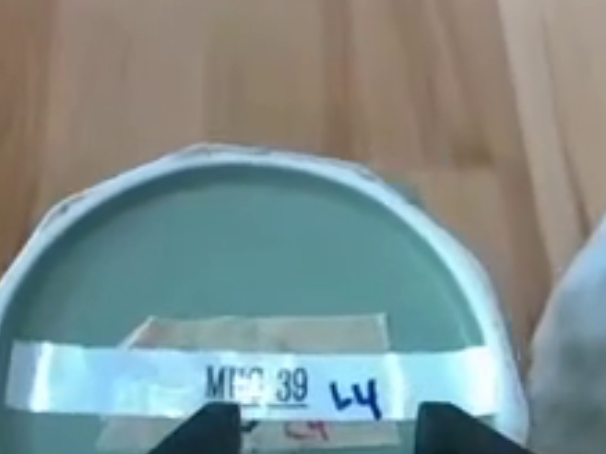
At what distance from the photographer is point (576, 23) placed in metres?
0.253

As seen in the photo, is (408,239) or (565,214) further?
(565,214)

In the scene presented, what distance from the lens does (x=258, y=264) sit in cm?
12.1

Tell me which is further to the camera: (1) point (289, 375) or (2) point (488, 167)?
(2) point (488, 167)

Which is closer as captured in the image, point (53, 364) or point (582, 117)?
point (53, 364)

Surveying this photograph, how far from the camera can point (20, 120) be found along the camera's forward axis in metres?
0.226

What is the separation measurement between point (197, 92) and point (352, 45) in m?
0.044

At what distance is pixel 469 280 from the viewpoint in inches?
4.67

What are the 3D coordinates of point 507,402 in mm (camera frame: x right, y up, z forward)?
(26, -22, 113)

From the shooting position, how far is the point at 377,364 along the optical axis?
115 mm

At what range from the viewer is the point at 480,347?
0.382 ft

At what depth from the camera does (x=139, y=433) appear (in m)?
0.109

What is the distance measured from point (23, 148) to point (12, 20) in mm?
41

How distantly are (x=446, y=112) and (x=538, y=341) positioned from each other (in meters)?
0.069

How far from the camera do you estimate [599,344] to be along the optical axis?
0.162 m

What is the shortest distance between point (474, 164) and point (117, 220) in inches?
5.06

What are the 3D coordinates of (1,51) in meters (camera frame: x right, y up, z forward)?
(-0.080, 0.046, 0.235)
